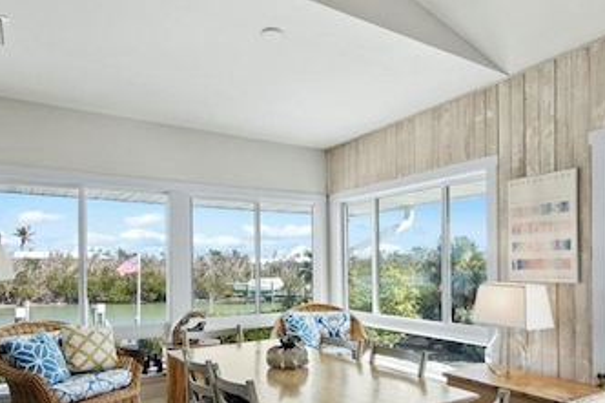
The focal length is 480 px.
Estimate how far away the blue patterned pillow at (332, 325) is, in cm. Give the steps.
Edges: (317, 322), (351, 322)
Physical size ≈ 35.4 cm
Apparent size = 351 - 317 = 34 px
Distance from the camera = focal length * physical size / apparent size = 480 * 35.4 / 34 = 499.8 cm
